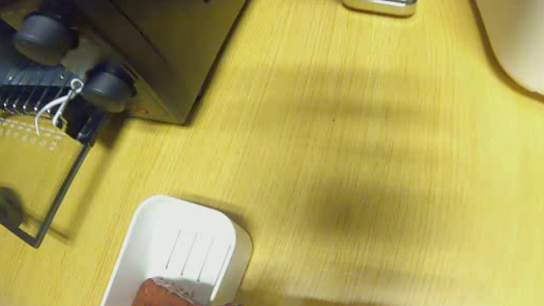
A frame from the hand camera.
What's the range from the camera to point column 295, row 207?
Answer:
236 millimeters
Need depth of the white tray at column 177, row 252 from the camera.
Answer:
227 millimeters
Give the depth of point column 132, row 227 relative to the camera.
Answer:
203 millimeters
which is nearer, the round wooden table at column 420, row 221 or point column 269, row 34
Answer:
the round wooden table at column 420, row 221
